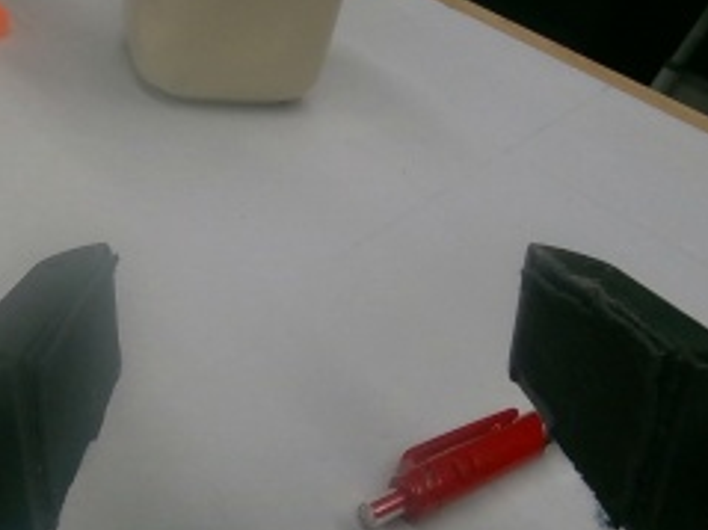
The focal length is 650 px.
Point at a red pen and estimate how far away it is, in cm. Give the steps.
Pixel: (451, 463)
Opposite edges: (435, 439), (462, 492)
Apparent size = √((462 - 435)² + (492 - 439)²) = 59 px
True size ≈ 1.4 cm
Depth = focal length · true size / apparent size = 650 · 1.4 / 59 = 15.4 cm
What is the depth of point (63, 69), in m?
0.271
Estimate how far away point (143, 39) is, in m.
0.256
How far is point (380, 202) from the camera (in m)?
0.247
